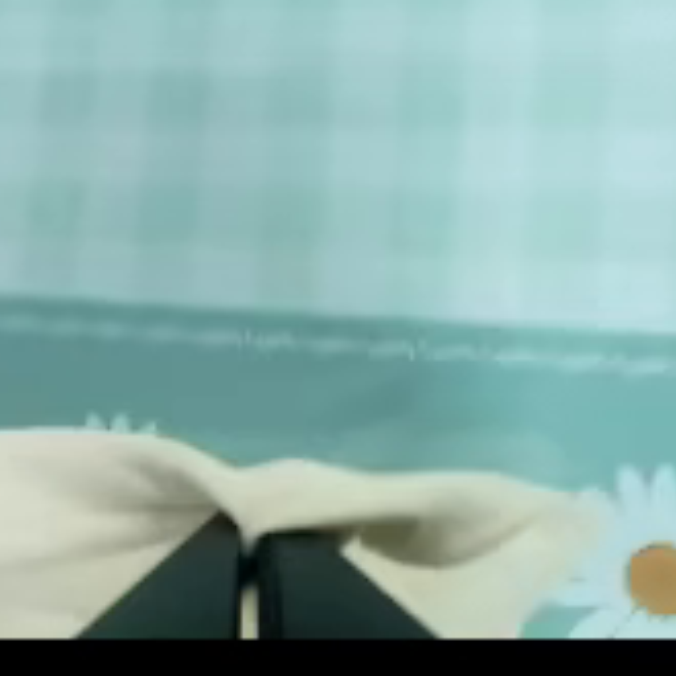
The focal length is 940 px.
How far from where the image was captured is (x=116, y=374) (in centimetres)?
57.9

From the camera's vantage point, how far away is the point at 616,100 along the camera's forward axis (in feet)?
1.781

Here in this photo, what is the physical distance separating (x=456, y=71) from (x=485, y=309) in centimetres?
14.5

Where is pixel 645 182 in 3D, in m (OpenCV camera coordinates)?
(0.165, -0.084, 0.530)

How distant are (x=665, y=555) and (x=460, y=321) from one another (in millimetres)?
160

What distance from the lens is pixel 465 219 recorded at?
55.0cm

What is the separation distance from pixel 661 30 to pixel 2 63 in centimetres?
41.3

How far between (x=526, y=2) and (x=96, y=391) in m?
0.348

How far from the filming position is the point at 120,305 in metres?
0.585

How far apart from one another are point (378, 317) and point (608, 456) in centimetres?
14.5

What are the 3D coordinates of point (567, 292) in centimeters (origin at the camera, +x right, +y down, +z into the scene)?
(12.4, -2.5, 52.9)

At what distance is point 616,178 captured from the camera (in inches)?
21.02

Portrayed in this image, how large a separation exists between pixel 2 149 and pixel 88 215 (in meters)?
0.080

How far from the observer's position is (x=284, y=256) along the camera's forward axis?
570 mm

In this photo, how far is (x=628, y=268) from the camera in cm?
52.4

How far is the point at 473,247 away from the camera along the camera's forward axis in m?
0.545

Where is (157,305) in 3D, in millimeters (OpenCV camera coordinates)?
(-113, -21, 580)

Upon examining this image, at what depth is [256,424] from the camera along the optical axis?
0.559m
